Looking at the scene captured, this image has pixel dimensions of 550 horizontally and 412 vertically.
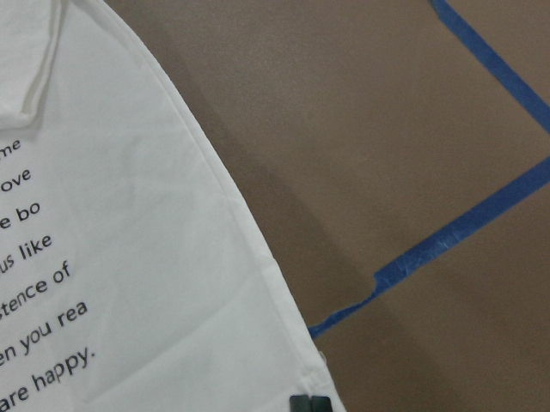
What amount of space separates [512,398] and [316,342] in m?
0.090

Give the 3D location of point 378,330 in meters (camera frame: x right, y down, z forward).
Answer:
(0.050, 0.061, 0.192)

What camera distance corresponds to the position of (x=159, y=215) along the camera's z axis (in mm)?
215

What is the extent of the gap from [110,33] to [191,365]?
207 millimetres

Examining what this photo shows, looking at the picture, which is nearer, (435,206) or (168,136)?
(435,206)

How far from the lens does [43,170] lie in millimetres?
236

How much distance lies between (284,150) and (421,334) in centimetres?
11.7

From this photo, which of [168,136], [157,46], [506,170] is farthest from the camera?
[157,46]

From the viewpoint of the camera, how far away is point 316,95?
228 mm

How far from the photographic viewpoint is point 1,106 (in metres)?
0.252

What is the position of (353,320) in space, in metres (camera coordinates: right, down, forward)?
(0.038, 0.057, 0.195)

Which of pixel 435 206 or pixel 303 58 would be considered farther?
pixel 303 58

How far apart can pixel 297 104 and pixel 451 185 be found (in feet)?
0.310

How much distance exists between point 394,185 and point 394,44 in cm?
8.5

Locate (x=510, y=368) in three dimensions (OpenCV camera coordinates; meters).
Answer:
(0.107, 0.075, 0.180)

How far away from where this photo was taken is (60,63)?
0.837 feet

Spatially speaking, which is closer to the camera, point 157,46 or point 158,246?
point 158,246

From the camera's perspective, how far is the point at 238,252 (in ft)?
0.642

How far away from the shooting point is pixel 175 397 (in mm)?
189

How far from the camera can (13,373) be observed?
204mm

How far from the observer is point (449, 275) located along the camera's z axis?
194mm

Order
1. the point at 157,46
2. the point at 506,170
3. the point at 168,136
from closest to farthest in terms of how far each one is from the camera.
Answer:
the point at 506,170
the point at 168,136
the point at 157,46
